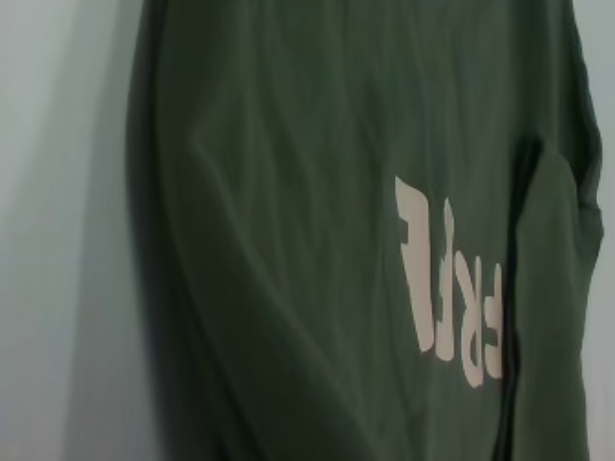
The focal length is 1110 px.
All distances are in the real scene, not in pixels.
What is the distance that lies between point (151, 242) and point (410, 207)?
154mm

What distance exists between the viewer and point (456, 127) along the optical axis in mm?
409

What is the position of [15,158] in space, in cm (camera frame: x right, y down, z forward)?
(-4.6, -1.1, 17.3)

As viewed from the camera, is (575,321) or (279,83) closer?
(279,83)

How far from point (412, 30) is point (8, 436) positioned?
238 mm

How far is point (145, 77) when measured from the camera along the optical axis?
21.3 centimetres

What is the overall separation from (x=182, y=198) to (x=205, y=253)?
1.1 centimetres

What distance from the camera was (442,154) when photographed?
1.273ft

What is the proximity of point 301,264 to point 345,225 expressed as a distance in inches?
1.30

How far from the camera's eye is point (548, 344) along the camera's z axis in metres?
0.495

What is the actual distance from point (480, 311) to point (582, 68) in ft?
0.739

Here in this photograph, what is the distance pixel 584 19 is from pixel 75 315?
2.018 ft

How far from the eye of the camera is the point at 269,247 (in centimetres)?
24.3

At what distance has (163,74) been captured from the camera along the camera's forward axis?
20.9 cm

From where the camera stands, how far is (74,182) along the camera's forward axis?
18.8 centimetres

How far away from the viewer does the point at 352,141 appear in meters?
0.300

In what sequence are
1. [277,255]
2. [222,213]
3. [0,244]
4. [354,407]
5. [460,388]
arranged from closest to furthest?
[0,244] → [222,213] → [277,255] → [354,407] → [460,388]

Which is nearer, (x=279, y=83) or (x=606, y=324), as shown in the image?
(x=279, y=83)

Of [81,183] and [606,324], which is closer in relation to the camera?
[81,183]

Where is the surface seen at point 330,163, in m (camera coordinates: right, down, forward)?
(0.006, -0.017, 0.283)

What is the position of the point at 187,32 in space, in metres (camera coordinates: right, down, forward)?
(-0.023, -0.038, 0.212)

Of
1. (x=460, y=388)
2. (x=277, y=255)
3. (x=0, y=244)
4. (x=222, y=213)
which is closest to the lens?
(x=0, y=244)

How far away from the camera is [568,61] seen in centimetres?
59.9
